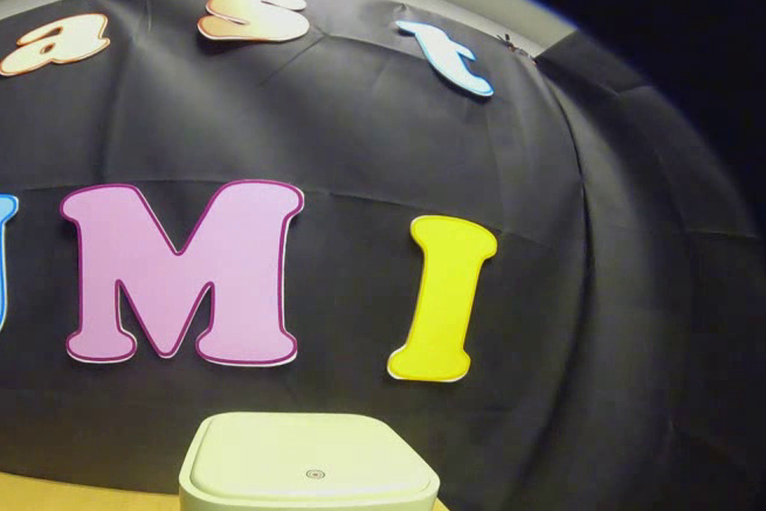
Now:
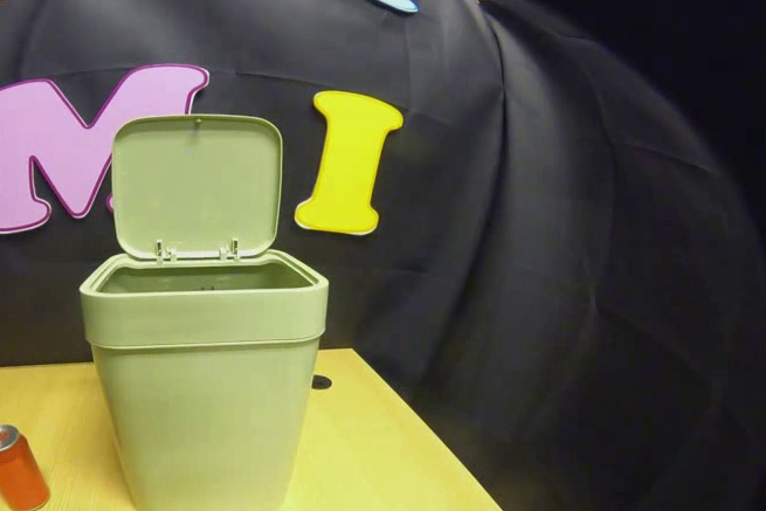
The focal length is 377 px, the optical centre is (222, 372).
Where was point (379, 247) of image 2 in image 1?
[467, 389]
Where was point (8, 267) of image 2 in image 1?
[88, 395]
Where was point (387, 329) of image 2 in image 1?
[469, 470]
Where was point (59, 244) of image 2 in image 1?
[142, 382]
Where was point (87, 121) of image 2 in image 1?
[176, 245]
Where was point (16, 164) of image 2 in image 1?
[102, 286]
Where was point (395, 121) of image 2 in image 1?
[490, 247]
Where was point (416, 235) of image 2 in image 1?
[505, 373]
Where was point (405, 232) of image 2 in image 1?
[493, 371]
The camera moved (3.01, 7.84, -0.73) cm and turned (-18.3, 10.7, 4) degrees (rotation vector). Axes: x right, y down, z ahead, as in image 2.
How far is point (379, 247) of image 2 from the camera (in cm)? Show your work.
Same point in image 1: (467, 389)
Lens distortion: too large to triangulate
Depth ≈ 60.1 cm
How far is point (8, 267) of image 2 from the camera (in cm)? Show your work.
Same point in image 1: (88, 395)
Lens distortion: too large to triangulate
Depth ≈ 54.1 cm
